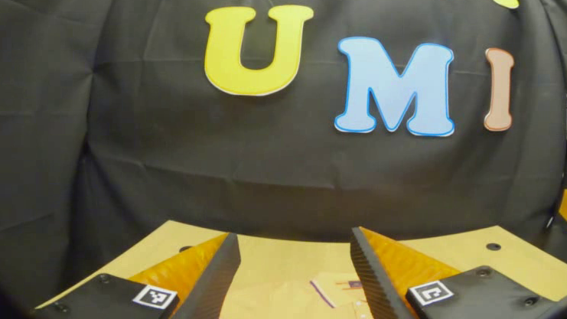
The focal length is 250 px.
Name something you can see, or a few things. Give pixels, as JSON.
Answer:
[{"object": "light wooden table", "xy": [523, 266]}]

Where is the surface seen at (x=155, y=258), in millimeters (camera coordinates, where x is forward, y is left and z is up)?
(512, 318, -297)

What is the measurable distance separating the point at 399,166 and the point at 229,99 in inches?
22.09

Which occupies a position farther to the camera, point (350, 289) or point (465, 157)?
point (465, 157)

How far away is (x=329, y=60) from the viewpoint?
0.66 meters

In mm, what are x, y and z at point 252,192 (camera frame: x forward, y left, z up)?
(743, 96, -116)

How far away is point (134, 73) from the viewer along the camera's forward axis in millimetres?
725

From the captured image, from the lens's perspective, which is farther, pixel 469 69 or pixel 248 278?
pixel 469 69

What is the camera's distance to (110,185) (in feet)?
2.61

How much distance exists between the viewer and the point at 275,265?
0.57m

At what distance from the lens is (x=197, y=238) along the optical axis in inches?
25.83

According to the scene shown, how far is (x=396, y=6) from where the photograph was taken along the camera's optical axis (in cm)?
59.0

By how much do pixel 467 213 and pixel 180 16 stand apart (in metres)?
1.32

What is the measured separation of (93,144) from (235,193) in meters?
0.65

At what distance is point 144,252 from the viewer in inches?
20.60

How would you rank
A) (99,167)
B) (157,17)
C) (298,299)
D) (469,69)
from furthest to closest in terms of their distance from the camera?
(99,167), (157,17), (469,69), (298,299)

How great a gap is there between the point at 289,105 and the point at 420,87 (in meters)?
0.41

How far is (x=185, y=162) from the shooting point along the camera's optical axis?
74.9cm
